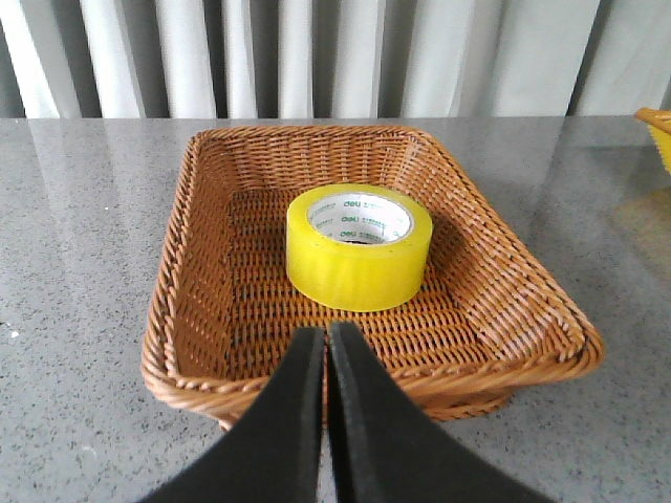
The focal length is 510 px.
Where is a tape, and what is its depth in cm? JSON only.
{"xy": [350, 225], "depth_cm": 43.3}
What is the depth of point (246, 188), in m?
0.520
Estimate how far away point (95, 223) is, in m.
0.476
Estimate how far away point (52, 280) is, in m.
0.403
